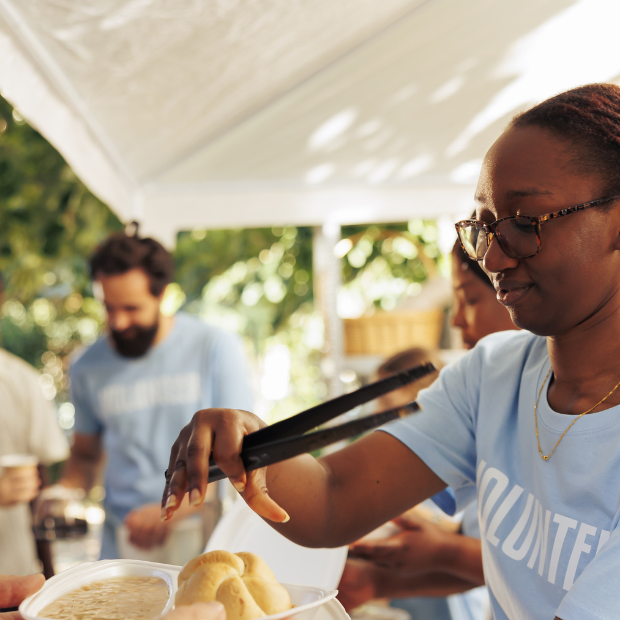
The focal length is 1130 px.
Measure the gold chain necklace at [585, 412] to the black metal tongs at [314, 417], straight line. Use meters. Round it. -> I get 0.3 m.
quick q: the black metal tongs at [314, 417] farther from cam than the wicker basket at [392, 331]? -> No.
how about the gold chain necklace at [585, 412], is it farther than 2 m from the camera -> No.
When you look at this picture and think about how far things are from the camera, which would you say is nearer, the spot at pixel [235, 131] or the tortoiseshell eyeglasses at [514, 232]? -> The tortoiseshell eyeglasses at [514, 232], by the look of it.
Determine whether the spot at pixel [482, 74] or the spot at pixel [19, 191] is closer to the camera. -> The spot at pixel [482, 74] is closer.
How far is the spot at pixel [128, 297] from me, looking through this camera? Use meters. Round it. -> Depth: 2.2 m.
